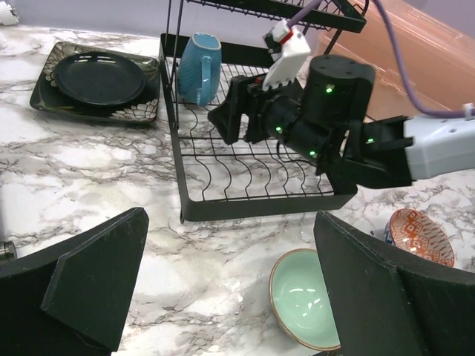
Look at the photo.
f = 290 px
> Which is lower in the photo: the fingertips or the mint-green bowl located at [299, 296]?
The mint-green bowl located at [299, 296]
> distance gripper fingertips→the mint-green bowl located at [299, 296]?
About 30.0cm
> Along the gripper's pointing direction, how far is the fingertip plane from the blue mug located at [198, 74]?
About 38.2cm
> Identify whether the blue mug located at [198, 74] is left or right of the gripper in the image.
Left
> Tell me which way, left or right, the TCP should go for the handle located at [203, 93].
Left
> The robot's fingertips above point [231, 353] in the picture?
Yes
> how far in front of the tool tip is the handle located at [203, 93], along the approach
About 35.3cm
